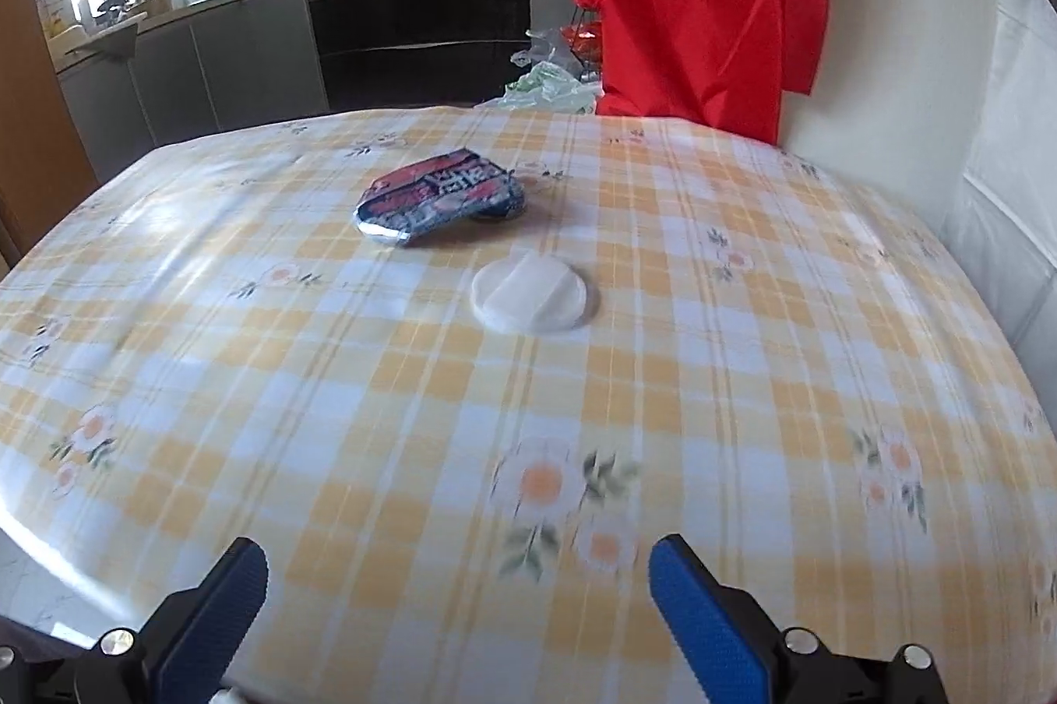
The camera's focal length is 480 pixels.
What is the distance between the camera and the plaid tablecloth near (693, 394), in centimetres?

Looks like 21.9 centimetres.

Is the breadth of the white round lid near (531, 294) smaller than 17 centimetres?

yep

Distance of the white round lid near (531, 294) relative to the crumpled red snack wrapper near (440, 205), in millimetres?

Roughly 98 millimetres in a straight line.

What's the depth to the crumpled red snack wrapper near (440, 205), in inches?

11.8 inches, roughly.

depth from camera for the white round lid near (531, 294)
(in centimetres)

Close to 26.1 centimetres.

